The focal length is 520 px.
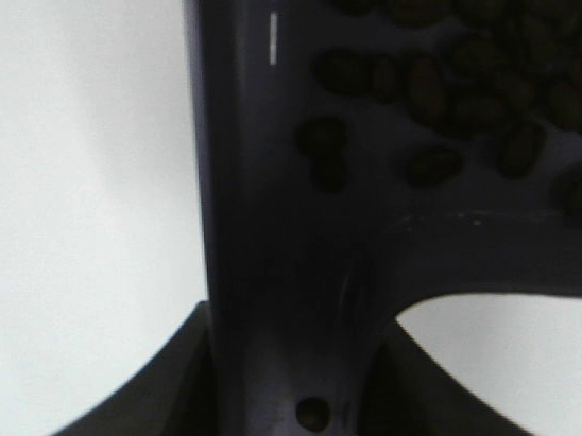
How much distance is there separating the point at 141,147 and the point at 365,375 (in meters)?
0.115

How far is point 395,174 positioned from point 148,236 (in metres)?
0.107

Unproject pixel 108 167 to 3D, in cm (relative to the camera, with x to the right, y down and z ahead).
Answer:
(-6.4, -1.8, 18.5)

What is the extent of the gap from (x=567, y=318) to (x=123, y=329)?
0.573 feet

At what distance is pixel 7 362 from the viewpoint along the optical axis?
0.747 feet

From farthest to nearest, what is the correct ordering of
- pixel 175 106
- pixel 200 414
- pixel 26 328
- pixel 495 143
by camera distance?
1. pixel 26 328
2. pixel 175 106
3. pixel 495 143
4. pixel 200 414

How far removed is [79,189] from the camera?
0.622ft

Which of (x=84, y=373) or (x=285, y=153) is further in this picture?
(x=84, y=373)

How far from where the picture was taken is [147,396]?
0.260 ft

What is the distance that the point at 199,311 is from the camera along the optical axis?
0.110 meters

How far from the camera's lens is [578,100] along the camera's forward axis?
11.8cm

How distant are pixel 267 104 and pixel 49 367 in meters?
0.171

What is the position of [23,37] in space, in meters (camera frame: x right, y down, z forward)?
(-0.085, -0.058, 0.167)

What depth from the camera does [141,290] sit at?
0.208 m

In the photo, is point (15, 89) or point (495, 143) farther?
point (15, 89)

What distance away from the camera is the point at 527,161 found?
0.124 metres

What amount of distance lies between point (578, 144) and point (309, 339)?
0.265 feet

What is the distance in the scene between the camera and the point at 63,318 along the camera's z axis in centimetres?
21.6

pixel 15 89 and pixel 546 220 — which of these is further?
pixel 15 89

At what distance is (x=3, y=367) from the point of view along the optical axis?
0.230m

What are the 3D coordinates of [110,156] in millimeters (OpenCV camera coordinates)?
(-63, -22, 183)

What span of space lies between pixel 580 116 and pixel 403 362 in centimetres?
7.2

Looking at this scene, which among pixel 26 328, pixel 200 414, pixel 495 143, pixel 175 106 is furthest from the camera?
pixel 26 328
